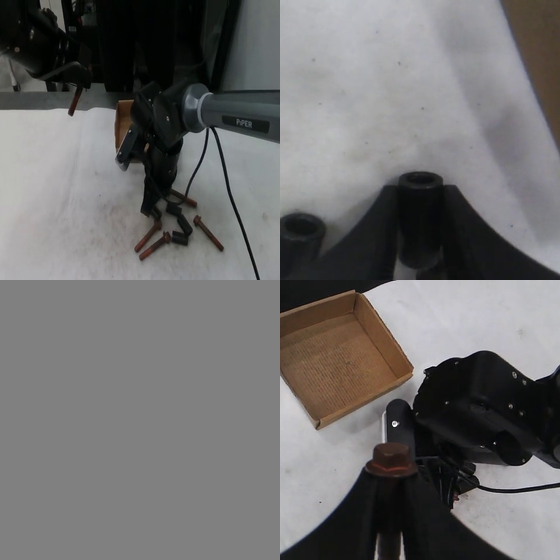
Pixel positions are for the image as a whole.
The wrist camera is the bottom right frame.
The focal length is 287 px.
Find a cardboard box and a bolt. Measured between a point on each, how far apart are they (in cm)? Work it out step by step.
Cardboard box: at (335, 361), depth ≈ 42.1 cm
Bolt: at (392, 458), depth ≈ 10.5 cm
Gap across the image ≈ 11.4 cm
Depth gap = 42.1 - 10.5 = 31.6 cm
Straight-line distance = √(gap across the image² + depth gap²) = √(11.4² + 31.6²) = 33.6 cm
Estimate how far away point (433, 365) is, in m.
0.476
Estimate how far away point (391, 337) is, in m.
0.423
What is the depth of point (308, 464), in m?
0.361
